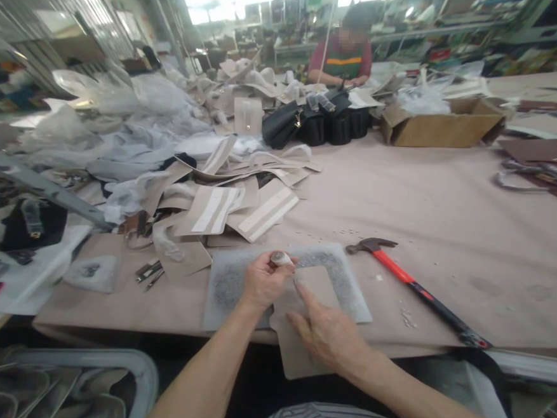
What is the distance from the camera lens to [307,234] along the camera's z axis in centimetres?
52.7

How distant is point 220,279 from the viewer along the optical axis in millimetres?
410

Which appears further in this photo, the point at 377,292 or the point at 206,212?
the point at 206,212

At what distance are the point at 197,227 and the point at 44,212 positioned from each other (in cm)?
48.1

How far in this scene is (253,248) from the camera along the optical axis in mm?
486

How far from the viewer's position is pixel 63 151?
0.76 m

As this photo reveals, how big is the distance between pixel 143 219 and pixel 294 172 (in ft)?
1.68

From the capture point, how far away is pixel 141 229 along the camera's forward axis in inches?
21.76

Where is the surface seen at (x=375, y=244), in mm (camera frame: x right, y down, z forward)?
(222, 112, 480)

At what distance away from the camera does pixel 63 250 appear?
0.47 m

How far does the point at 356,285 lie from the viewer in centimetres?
39.8

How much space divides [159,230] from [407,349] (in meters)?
0.55

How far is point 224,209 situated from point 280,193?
168 millimetres

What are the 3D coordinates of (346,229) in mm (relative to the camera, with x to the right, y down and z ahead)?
(174, 74, 534)

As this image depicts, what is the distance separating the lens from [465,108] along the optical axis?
892 mm

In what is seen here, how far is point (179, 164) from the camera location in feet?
2.12

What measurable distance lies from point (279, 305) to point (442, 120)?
2.934 ft

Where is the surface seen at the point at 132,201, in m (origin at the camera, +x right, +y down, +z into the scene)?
(-0.451, -0.031, 0.587)

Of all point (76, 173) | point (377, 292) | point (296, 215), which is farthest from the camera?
point (76, 173)

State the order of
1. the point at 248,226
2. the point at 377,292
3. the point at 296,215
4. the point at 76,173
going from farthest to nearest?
1. the point at 76,173
2. the point at 296,215
3. the point at 248,226
4. the point at 377,292

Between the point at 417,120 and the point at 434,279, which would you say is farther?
the point at 417,120

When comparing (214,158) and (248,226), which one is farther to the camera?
(214,158)

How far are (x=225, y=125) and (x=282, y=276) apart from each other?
2.934 ft
